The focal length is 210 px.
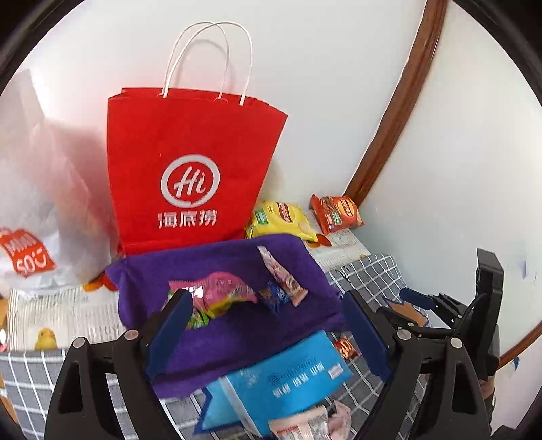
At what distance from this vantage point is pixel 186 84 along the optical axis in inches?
9.64

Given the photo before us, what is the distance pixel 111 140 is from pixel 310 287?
0.39m

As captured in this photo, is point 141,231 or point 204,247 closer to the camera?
point 141,231

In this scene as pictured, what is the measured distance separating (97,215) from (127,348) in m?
0.28

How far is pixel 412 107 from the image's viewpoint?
44.4 centimetres

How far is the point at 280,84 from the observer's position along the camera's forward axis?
319 mm

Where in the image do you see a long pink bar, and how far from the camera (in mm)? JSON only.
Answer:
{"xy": [281, 276], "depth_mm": 364}

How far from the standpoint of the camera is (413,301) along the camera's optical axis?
22.7cm

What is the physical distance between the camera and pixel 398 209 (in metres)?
0.58

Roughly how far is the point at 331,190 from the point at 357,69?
397 mm

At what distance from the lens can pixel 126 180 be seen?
211mm

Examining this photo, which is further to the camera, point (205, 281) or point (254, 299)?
point (254, 299)

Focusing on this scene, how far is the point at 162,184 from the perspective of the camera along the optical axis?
246 mm

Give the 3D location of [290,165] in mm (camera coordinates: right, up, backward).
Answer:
(56, 171, -489)

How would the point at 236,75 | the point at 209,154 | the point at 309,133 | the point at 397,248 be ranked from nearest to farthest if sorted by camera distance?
the point at 209,154 < the point at 236,75 < the point at 309,133 < the point at 397,248

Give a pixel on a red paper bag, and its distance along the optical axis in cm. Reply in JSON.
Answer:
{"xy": [190, 169], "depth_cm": 25.2}

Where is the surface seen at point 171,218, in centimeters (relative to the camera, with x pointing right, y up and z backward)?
(-14.3, 2.5, -29.1)

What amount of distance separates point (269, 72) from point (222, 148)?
0.636 ft

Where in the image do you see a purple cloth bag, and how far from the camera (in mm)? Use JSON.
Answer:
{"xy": [224, 322], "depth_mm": 290}

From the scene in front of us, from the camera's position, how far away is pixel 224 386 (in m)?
0.20

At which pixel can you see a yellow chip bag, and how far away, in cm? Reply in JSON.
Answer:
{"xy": [281, 220], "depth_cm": 46.9}

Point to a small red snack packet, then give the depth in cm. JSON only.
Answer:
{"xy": [346, 349], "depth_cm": 31.1}

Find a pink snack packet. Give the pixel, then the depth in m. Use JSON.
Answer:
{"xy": [220, 291], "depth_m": 0.254}
